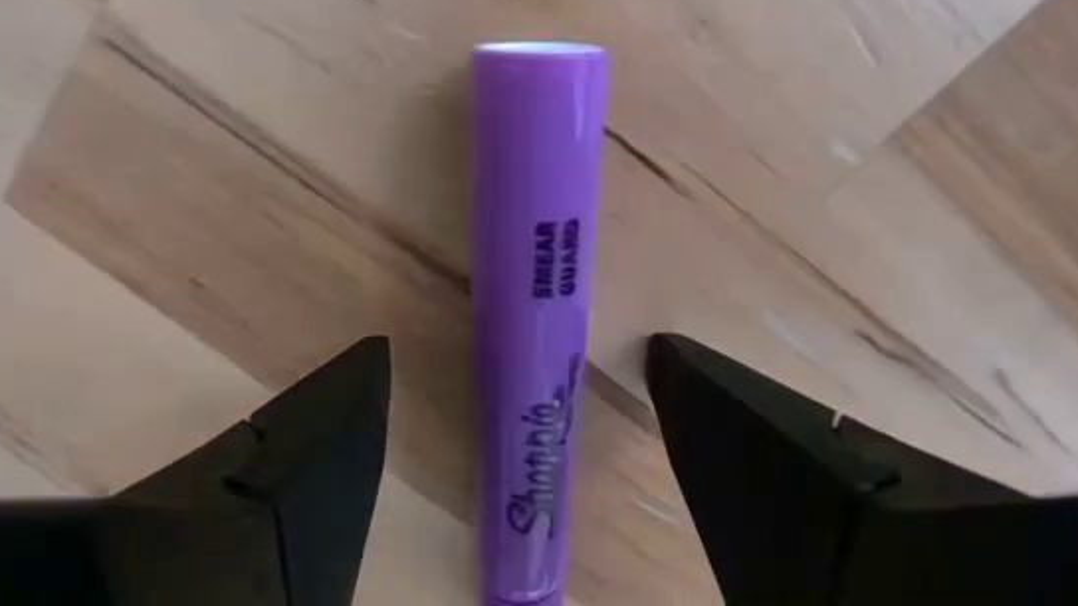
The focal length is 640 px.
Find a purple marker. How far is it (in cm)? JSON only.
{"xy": [539, 319], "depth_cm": 9.1}
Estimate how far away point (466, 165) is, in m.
0.101
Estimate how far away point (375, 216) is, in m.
0.106
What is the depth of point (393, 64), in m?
0.096
